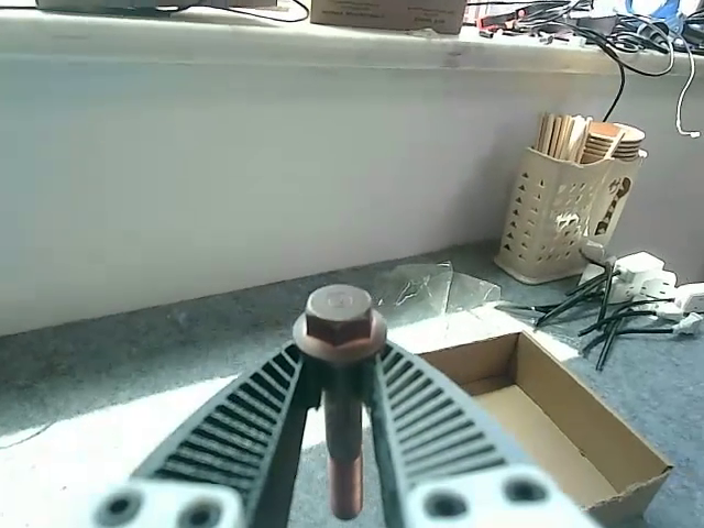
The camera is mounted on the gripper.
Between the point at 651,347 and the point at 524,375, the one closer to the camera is the point at 524,375.
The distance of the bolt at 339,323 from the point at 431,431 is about 3.4 centimetres.
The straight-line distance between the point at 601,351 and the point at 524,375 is 12.9 centimetres.
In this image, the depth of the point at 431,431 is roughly 9.1 centimetres.
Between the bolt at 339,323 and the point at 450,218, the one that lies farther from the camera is the point at 450,218.
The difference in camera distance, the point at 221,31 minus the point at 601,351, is -12.8 centimetres.
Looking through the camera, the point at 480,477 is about 7.6 centimetres away.
